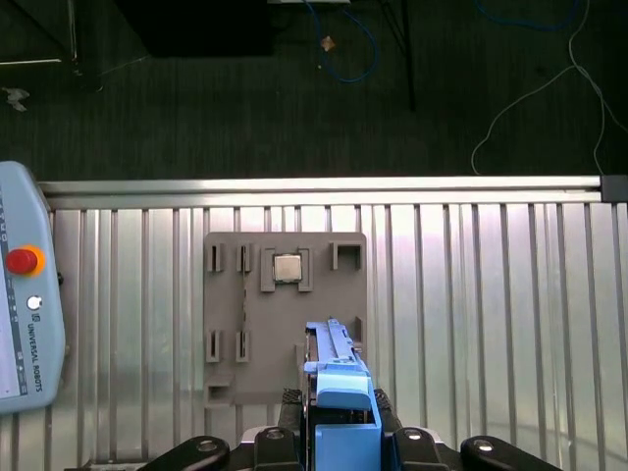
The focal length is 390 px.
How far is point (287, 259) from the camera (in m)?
0.486
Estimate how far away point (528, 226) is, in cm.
52.7
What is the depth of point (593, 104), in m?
1.424
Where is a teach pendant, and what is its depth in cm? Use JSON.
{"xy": [22, 314], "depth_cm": 45.2}
